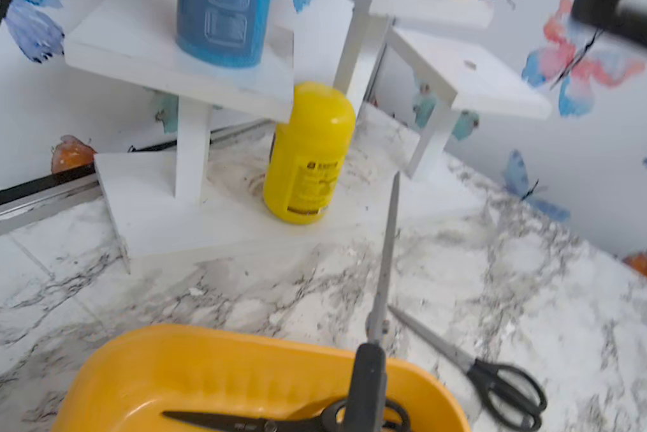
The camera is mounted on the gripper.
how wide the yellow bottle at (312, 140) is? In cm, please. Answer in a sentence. A gripper closing on the yellow bottle at (312, 140) needs an opening of about 6.8 cm.
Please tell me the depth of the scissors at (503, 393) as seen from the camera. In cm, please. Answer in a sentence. Measured from the camera, the scissors at (503, 393) is 39.7 cm away.
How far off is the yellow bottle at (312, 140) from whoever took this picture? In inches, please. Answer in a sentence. The camera is separated from the yellow bottle at (312, 140) by 15.3 in.
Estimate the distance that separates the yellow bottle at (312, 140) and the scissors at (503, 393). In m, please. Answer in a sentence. Going straight from the yellow bottle at (312, 140) to the scissors at (503, 393) covers 0.279 m.
